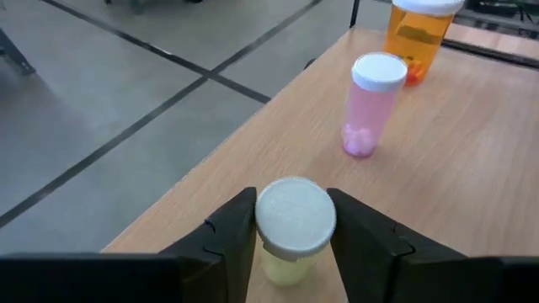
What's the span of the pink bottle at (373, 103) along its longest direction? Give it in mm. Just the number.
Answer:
63
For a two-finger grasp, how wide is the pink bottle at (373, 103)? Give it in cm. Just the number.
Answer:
2.6
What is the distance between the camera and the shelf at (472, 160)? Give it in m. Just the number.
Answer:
0.170
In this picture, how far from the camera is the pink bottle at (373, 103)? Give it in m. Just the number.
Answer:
0.145
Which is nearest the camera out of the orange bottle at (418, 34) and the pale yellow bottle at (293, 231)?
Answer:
pale yellow bottle
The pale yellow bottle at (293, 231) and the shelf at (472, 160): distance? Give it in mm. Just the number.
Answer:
148
